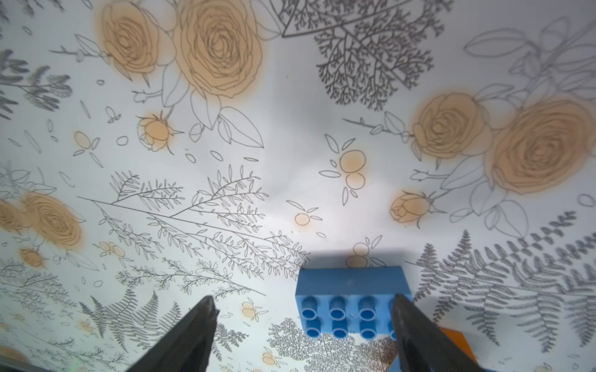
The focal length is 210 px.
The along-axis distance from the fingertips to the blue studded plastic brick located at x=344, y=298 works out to 0.014 m.
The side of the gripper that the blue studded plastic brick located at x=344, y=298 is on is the right.
